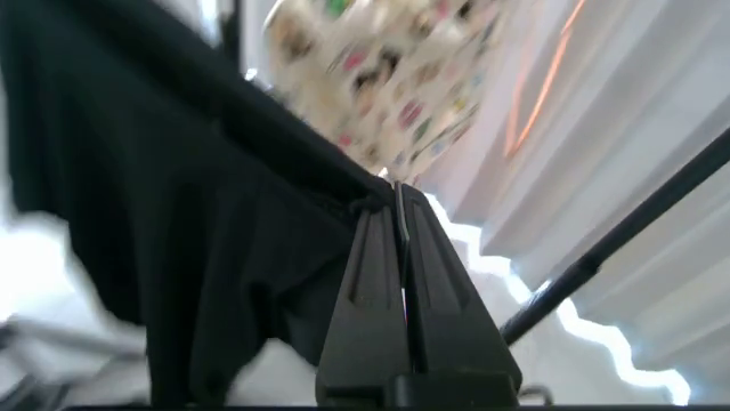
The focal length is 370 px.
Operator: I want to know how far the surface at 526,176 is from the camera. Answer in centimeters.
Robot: 117.2 centimeters
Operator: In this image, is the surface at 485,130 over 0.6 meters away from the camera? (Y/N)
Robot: Y
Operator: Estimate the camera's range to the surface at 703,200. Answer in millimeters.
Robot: 890 millimeters
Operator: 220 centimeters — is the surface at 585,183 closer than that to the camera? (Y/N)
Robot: Y
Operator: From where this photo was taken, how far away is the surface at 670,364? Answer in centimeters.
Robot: 112.3 centimeters
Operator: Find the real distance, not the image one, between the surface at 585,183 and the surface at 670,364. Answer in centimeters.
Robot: 64.3 centimeters
